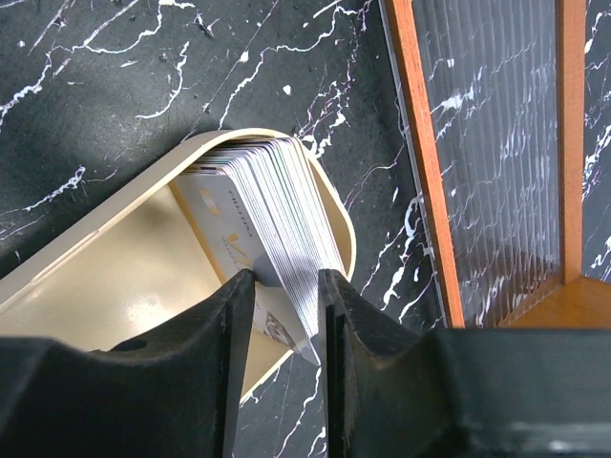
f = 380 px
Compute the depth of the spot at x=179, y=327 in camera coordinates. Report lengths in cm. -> 8.5 centimeters
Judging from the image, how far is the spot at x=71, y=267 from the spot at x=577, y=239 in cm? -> 41.9 centimeters
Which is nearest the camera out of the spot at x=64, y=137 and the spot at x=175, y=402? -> the spot at x=175, y=402
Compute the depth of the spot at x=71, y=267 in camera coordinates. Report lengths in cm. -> 15.9 centimeters
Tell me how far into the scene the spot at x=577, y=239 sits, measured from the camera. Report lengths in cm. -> 36.4 centimeters
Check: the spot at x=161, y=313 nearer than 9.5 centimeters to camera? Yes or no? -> no
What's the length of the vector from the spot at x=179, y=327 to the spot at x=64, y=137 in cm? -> 11.0 centimeters
